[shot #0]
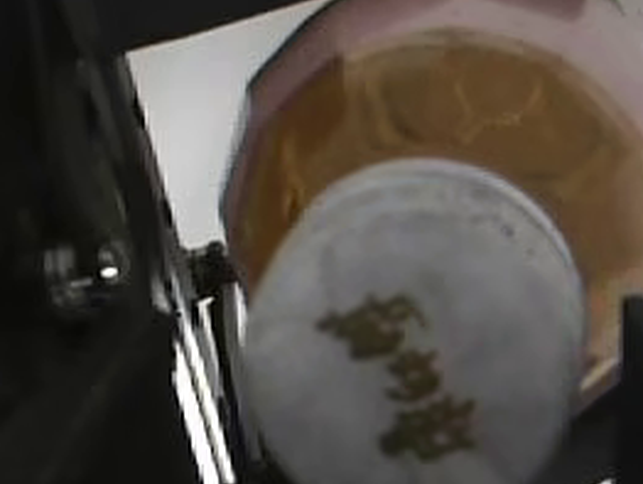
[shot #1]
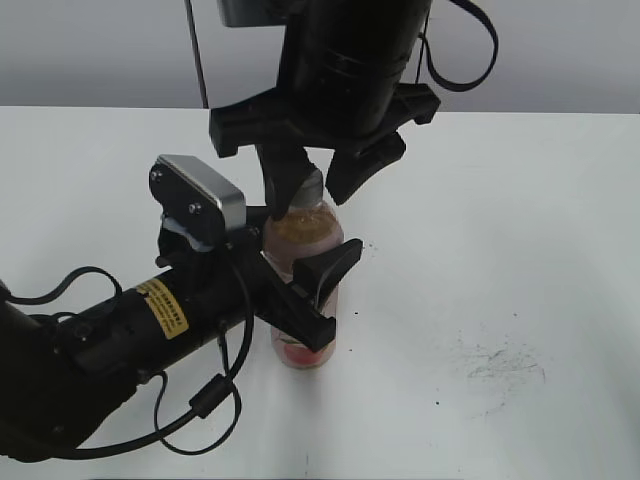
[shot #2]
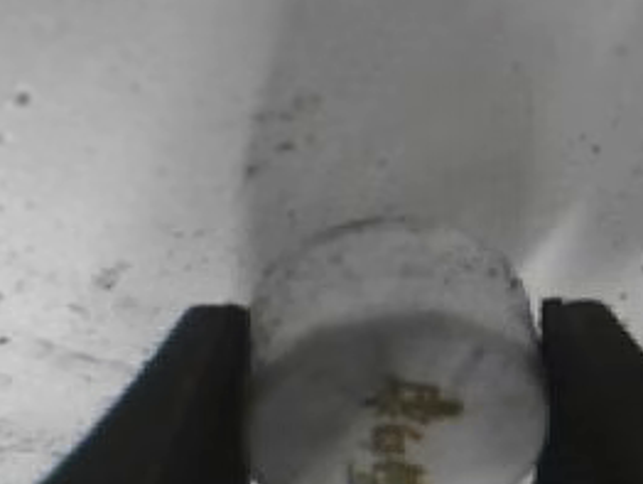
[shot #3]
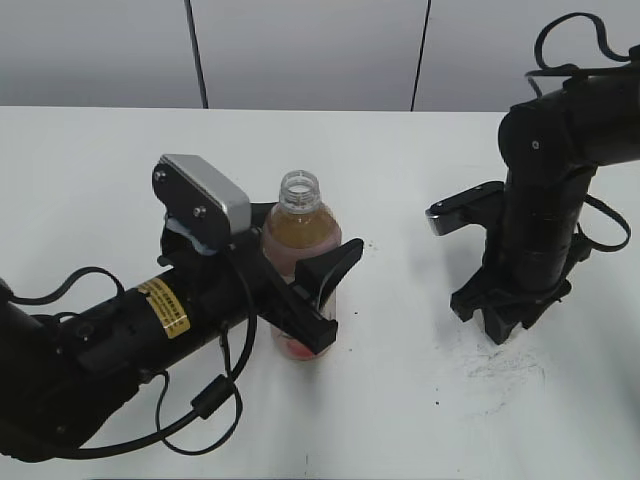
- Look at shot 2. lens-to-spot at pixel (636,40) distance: 11.3 cm
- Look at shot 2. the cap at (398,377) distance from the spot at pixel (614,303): 3.7 cm
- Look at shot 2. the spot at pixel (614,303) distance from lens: 13.1 cm
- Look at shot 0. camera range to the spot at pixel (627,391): 11.2 cm
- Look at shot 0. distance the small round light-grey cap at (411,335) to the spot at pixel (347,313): 0.5 cm
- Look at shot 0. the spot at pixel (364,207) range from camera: 9.0 cm
